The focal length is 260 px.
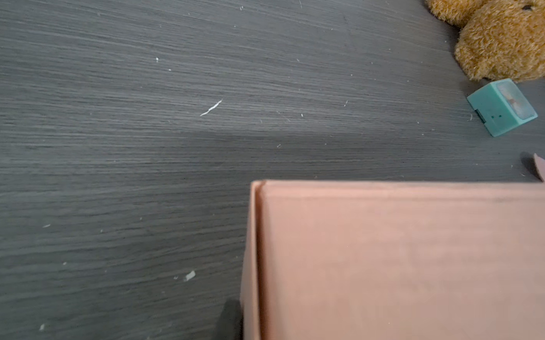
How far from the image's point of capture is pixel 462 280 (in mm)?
74

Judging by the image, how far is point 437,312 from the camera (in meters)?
0.067

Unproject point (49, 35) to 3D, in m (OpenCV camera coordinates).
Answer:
(-0.159, -0.089, 0.168)

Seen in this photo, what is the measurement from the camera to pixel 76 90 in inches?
6.40

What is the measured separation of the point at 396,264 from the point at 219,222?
0.399ft

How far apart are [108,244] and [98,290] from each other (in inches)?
0.87

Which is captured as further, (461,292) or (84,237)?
(84,237)

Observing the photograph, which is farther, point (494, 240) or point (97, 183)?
point (97, 183)

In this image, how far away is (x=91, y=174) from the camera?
14.9 cm

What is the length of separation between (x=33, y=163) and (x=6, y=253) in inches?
1.84

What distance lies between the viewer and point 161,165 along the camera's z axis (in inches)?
6.65

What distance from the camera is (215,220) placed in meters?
0.171

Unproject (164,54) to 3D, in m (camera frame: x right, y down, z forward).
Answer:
(-0.088, -0.088, 0.202)

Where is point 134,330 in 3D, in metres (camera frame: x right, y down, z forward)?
(-0.074, 0.080, 0.131)

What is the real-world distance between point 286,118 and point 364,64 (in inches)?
5.49

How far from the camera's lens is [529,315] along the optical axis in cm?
7.3

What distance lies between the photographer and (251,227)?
0.220 feet

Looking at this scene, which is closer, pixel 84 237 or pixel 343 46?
pixel 84 237

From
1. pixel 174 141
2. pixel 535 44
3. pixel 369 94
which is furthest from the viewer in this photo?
pixel 535 44

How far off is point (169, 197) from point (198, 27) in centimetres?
15.1

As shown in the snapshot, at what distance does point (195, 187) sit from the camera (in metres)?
0.173

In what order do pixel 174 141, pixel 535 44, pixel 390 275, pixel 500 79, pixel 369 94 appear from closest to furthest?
1. pixel 390 275
2. pixel 174 141
3. pixel 369 94
4. pixel 535 44
5. pixel 500 79

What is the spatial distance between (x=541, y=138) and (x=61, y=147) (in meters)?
0.589
